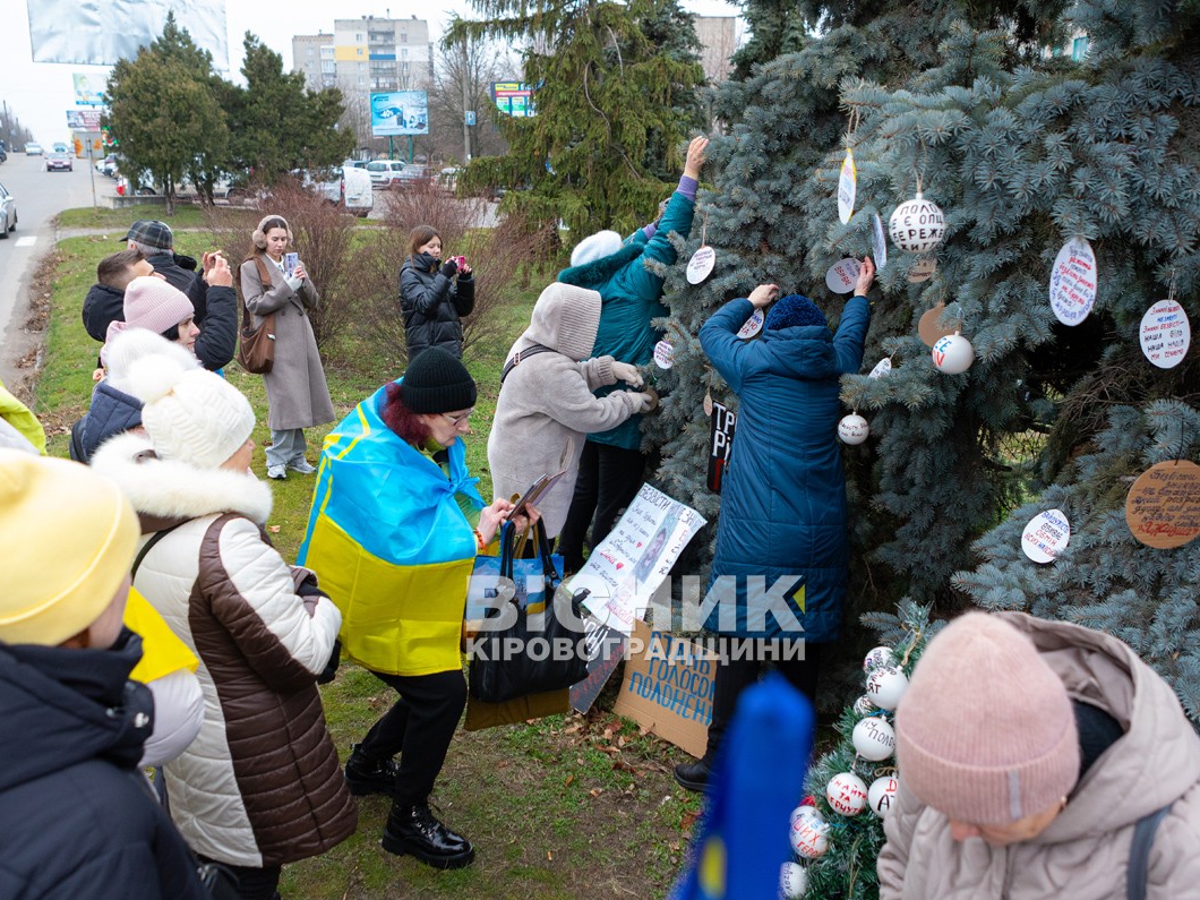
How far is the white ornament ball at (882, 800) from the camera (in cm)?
274.0
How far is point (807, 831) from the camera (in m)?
2.898
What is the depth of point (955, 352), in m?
3.035
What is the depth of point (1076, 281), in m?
2.674
